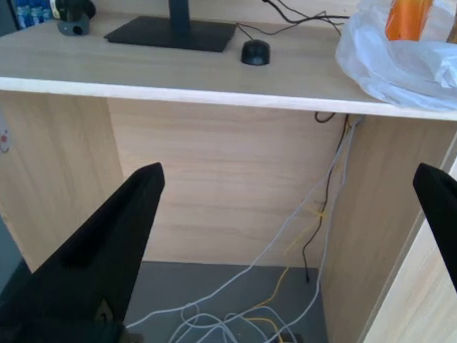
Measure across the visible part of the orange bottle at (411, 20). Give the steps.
Physical size: about 5.5 cm
Opposite edges: (388, 20), (425, 20)
Apparent size = 425 - 388 = 37 px
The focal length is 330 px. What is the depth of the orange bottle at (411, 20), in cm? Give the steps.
Distance = focal length * physical size / apparent size = 330 * 5.5 / 37 = 49.1 cm
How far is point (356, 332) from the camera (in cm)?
90.9
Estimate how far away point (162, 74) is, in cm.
48.8
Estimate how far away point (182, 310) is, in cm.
120.8
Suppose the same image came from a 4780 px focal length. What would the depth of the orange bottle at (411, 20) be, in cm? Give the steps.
Distance = focal length * physical size / apparent size = 4780 * 5.5 / 37 = 710.5 cm
